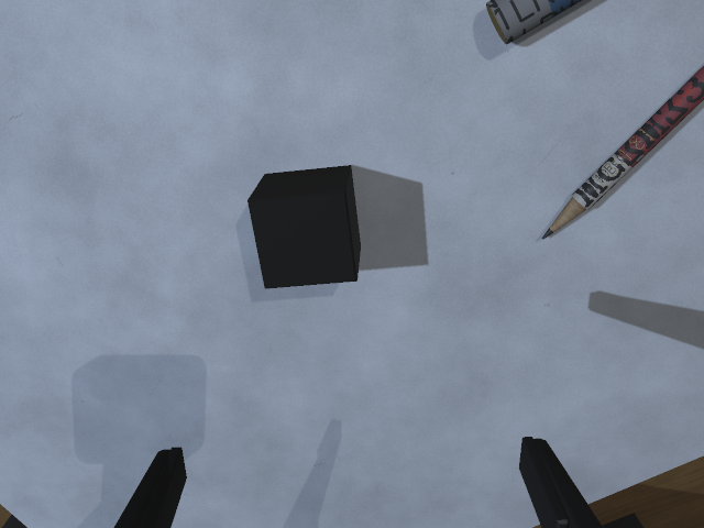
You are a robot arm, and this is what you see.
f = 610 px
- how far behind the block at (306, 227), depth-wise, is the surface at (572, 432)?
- 8.6 cm
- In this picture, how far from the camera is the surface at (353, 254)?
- 25.7 cm
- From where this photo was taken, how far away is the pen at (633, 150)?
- 26.3 cm
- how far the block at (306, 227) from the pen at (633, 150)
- 14.4 cm
